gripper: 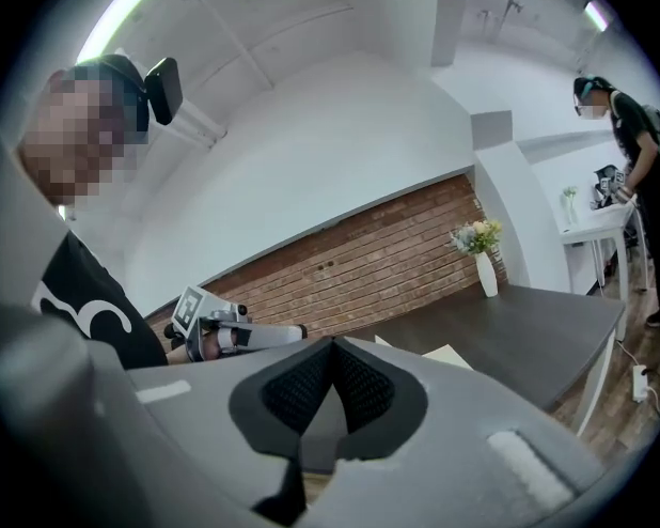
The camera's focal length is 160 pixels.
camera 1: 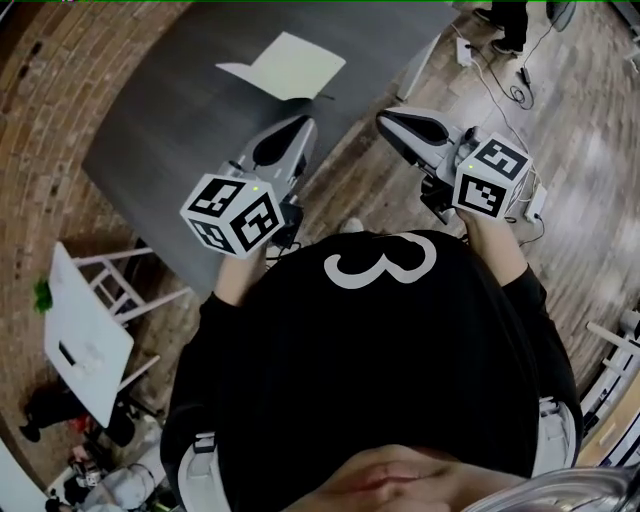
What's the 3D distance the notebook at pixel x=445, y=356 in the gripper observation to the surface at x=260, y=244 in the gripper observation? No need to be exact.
1.09 m
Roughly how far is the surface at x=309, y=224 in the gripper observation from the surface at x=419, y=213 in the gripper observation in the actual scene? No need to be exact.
0.66 m
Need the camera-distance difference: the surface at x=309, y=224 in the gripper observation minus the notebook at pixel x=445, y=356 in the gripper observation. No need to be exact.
0.54 m
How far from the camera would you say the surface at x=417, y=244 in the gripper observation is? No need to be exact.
0.87 m
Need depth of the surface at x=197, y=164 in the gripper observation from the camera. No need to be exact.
1.28 m
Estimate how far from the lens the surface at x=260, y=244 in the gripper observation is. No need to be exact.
1.00 m
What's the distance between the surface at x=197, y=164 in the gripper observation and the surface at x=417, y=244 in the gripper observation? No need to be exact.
2.22 m
